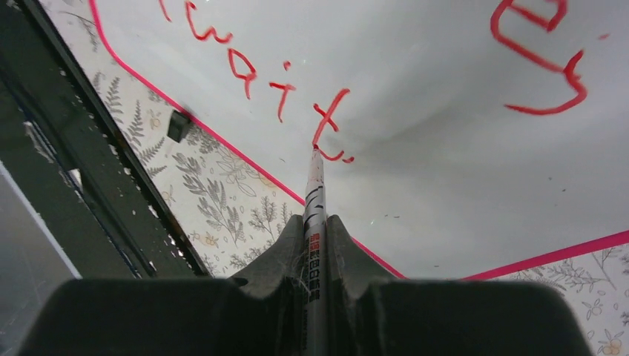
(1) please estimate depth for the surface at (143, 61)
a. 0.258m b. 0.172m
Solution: a. 0.258m
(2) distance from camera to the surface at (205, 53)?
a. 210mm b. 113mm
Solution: a. 210mm
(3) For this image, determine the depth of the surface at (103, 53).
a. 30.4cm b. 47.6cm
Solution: a. 30.4cm
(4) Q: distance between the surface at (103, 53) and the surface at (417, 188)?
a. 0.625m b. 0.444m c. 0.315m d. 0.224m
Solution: c. 0.315m
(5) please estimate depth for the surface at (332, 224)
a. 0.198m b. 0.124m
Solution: b. 0.124m
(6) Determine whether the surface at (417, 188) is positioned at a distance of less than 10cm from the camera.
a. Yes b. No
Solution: b. No
